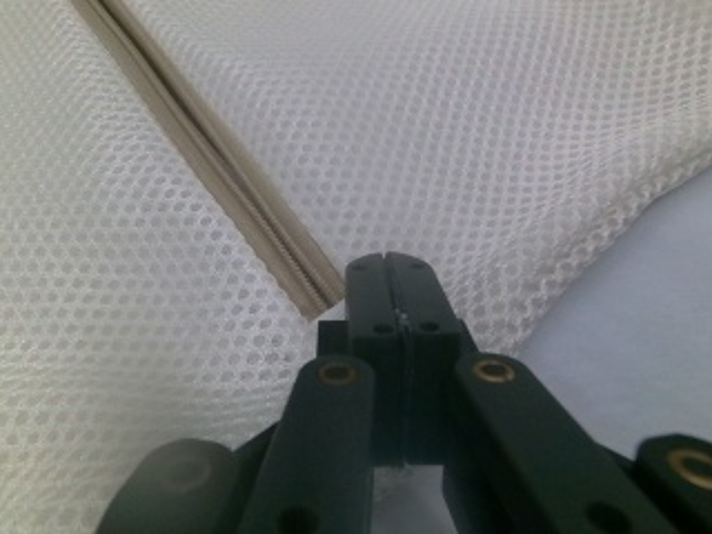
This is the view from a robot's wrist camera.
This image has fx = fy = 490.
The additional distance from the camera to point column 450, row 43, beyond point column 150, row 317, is 6 cm.
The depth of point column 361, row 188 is 11 cm.
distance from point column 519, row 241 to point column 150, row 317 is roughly 8 cm
